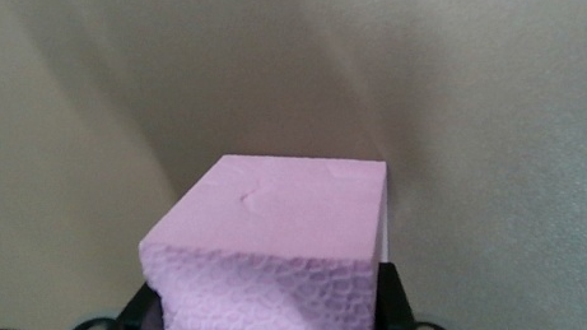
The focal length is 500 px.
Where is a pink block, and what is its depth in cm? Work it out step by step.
Position in the image: (260, 264)
Endpoints: (150, 284), (374, 284)
Apparent span = 374 - 150 = 224 px
Real span ~ 5.9 cm
Depth = focal length * real span / apparent span = 500 * 5.9 / 224 = 13.2 cm
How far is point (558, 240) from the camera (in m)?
0.163
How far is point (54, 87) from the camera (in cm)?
19.6
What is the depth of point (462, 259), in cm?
17.3
